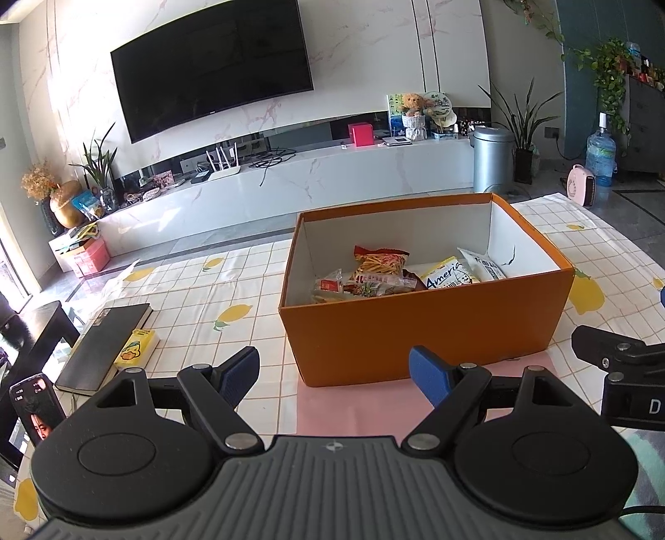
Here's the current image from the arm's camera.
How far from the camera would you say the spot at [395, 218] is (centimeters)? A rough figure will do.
The depth is 42 centimeters.
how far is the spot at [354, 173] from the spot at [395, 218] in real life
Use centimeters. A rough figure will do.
About 130 centimeters.
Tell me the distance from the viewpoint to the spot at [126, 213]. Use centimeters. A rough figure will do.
159 centimeters.
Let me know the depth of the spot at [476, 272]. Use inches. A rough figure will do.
About 15 inches.
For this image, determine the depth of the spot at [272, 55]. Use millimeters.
Maybe 1326 millimeters.
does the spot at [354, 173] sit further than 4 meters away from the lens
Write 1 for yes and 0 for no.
0
